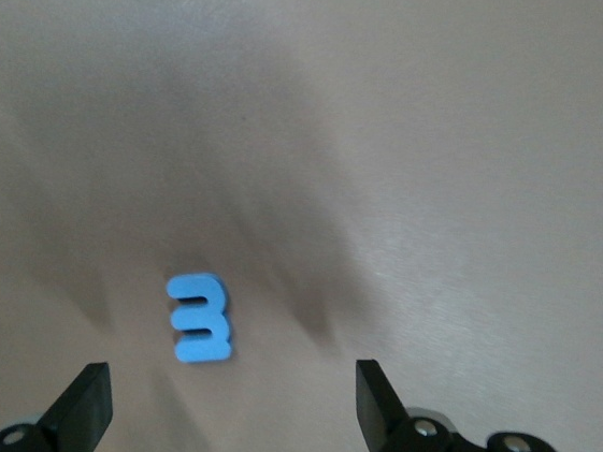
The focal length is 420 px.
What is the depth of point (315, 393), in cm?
18.1
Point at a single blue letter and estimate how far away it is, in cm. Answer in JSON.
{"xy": [201, 317], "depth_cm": 17.5}
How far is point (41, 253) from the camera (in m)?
0.186
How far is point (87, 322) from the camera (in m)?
0.187
